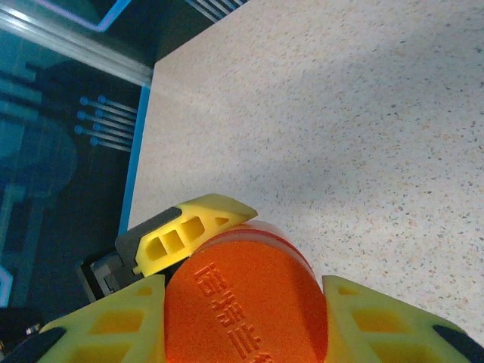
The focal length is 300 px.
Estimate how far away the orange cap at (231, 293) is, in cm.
8.0
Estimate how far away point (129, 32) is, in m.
0.660
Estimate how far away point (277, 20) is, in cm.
45.6
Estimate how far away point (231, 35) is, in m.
0.537
